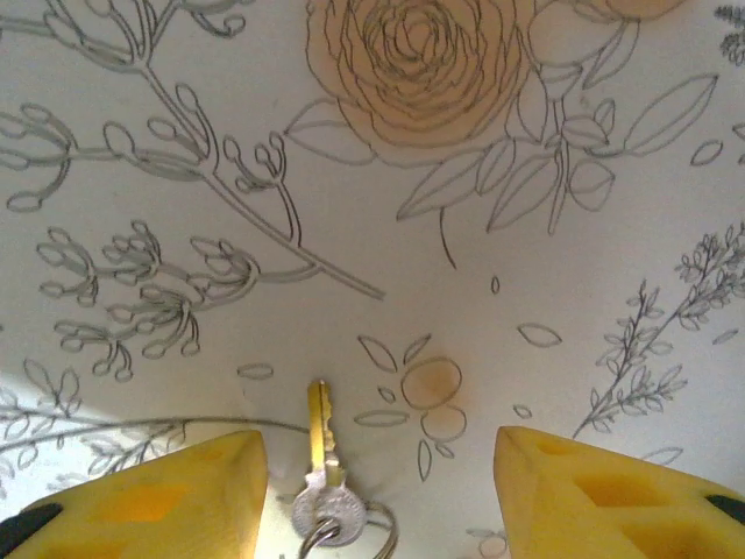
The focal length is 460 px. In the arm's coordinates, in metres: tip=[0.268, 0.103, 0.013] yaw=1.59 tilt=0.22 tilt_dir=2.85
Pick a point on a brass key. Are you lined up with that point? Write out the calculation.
Brass key: at (320, 448)
Going straight down, the gripper lands at: (380, 443)
Offset right in the image: about -0.012 m
Offset up in the image: about 0.001 m
Image right, in the arm's axes = (cos(yaw), sin(yaw)) = (cos(1.59), sin(1.59)) = (-0.019, 1.000)
Image up, in the arm's axes = (-sin(yaw), cos(yaw)) = (-1.000, -0.019)
Move = offset right * image right + offset up * image up = -0.012 * (-0.019, 1.000) + 0.001 * (-1.000, -0.019) = (-0.001, -0.012) m
Goal = tip + move = (0.268, 0.103) + (-0.001, -0.012) = (0.267, 0.091) m
Distance to move = sqrt((-0.001)^2 + (-0.012)^2) = 0.012 m
Lined up (within 0.02 m)? 0.012 < 0.02, so yes
